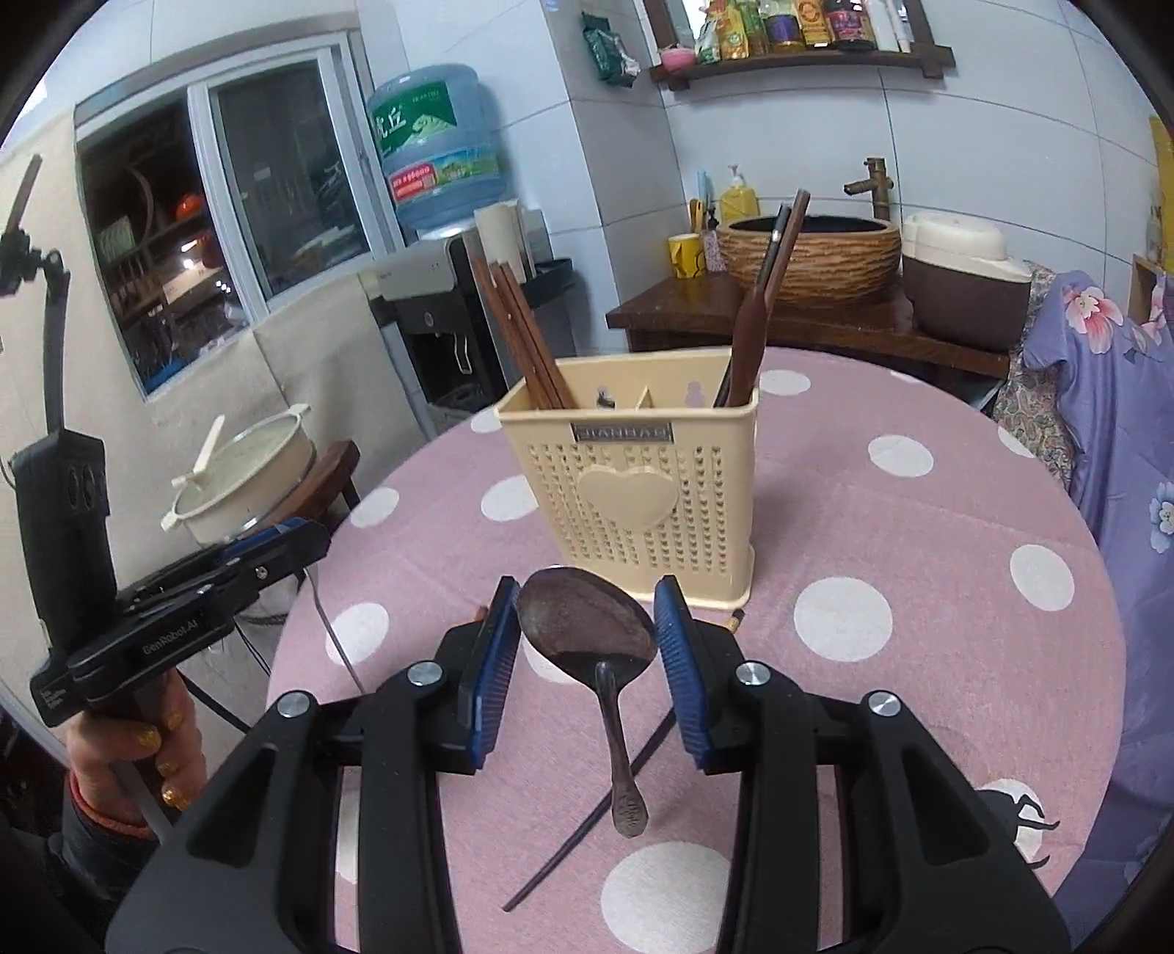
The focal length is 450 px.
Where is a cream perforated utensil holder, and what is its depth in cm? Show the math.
Pixel: (639, 489)
Endpoints: (522, 472), (753, 479)
Apparent span = √((753 - 522)² + (479 - 472)²) = 231 px
True span ≈ 13.2 cm
Distance = focal length · true span / apparent span = 450 · 13.2 / 231 = 25.7 cm
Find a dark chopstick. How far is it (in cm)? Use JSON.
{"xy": [588, 823], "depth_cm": 19.0}
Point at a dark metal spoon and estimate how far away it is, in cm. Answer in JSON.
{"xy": [588, 621], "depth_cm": 11.5}
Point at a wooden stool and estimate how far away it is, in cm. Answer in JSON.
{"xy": [321, 481], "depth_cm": 56.2}
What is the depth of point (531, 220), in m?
0.910
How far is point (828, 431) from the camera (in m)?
0.418
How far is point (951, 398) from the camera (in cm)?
40.6
